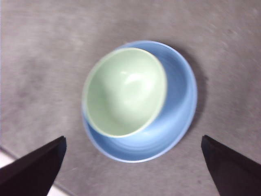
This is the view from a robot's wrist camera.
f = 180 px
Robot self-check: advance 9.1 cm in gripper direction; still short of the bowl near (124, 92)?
yes
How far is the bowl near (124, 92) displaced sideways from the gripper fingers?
left: 1.7 cm
